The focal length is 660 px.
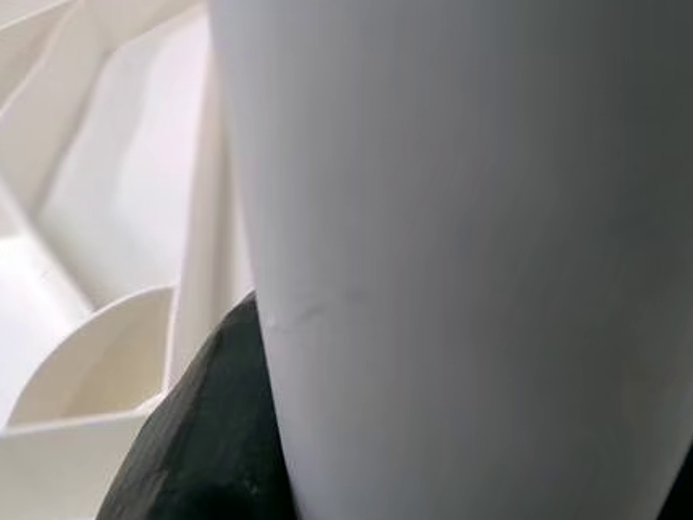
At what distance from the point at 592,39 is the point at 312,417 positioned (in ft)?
0.119

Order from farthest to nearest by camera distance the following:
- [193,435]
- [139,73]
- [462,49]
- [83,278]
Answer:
[139,73] → [83,278] → [193,435] → [462,49]

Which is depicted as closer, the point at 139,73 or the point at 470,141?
the point at 470,141

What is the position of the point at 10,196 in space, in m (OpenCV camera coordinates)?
(-0.108, -0.021, 0.216)

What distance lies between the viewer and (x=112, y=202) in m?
0.226

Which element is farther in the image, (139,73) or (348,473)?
(139,73)

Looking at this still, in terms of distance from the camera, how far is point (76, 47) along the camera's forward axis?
31.4 cm

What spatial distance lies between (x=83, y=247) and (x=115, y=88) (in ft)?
0.398

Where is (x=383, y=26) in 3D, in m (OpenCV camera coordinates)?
(0.002, -0.015, 0.041)

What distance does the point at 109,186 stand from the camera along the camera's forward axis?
0.765 ft

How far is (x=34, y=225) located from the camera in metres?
0.211

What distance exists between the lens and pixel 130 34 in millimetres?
346

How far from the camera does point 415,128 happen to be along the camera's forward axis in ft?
0.145

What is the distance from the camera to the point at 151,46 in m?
0.339

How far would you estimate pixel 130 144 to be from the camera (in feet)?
0.846

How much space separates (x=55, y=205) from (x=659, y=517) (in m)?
0.210

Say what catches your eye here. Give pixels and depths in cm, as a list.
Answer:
- leg [519,170]: 4.5 cm
